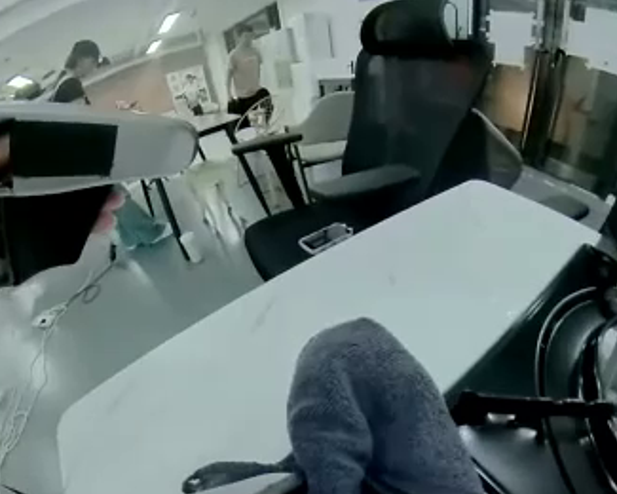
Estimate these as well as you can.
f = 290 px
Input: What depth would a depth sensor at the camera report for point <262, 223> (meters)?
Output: 1.090 m
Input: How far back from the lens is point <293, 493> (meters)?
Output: 0.073 m
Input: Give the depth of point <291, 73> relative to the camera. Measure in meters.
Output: 4.232 m
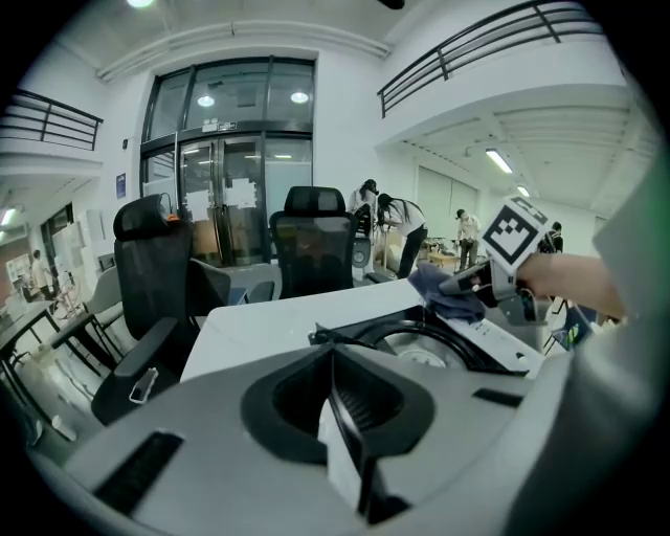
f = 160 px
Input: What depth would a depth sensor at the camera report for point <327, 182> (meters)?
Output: 2.638 m
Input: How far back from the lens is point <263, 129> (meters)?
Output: 2.126 m
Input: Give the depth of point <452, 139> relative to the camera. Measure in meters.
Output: 2.047 m
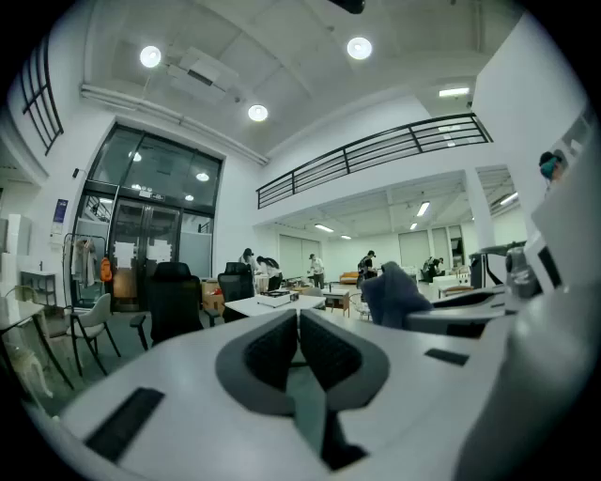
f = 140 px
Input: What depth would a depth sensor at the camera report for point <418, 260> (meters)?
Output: 5.264 m
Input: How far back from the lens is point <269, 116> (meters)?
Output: 3.185 m
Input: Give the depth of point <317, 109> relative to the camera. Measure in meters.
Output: 2.946 m
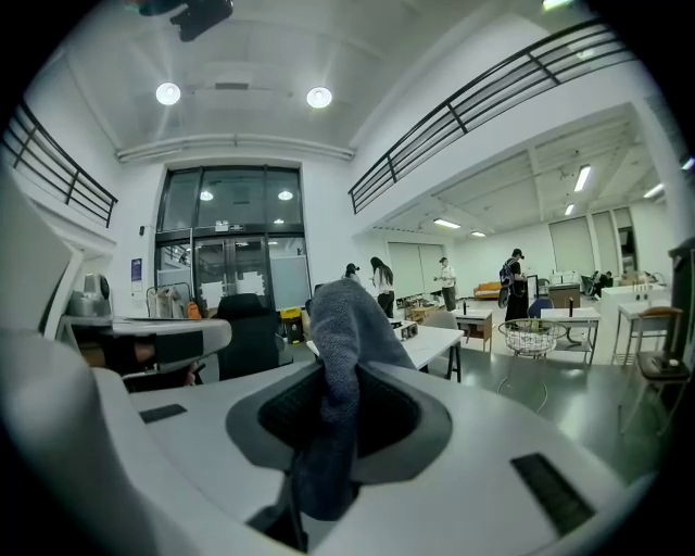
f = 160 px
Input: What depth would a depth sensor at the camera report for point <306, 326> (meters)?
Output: 3.195 m
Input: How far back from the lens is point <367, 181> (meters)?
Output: 3.436 m
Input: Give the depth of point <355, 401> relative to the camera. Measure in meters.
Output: 0.090 m
